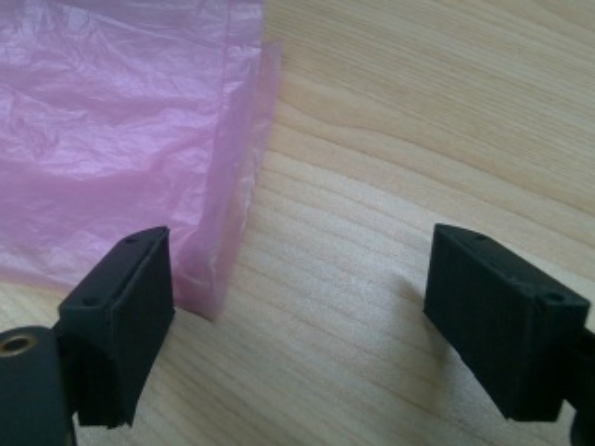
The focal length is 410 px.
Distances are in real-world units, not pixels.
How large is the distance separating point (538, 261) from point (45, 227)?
133 mm

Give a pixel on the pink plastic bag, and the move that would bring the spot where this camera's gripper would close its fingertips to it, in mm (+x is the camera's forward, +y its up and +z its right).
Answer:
(47, 140), offset (-1, 31, -73)

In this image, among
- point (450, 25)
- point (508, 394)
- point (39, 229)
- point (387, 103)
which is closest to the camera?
point (508, 394)

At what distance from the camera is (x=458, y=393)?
100mm

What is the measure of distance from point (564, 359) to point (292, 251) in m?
0.066

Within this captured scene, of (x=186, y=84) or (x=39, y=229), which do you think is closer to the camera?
(x=39, y=229)

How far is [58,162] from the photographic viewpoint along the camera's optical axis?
4.23 inches

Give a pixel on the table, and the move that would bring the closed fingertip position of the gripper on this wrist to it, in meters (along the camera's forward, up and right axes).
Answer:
(450, 121), offset (0.032, 0.042, 0.053)

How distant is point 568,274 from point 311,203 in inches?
2.91

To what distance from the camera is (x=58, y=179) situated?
0.342ft

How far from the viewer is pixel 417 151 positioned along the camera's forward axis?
137 millimetres

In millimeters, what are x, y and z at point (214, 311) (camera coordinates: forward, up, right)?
(106, -24, -22)

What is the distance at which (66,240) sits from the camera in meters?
0.093

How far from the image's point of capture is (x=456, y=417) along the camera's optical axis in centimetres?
9.7

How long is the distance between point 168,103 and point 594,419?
4.84 inches

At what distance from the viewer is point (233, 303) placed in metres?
0.107

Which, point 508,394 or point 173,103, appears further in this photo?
point 173,103

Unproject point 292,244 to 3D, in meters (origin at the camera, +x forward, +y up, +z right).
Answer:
(0.117, -0.006, -0.002)

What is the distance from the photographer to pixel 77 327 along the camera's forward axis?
0.199 feet
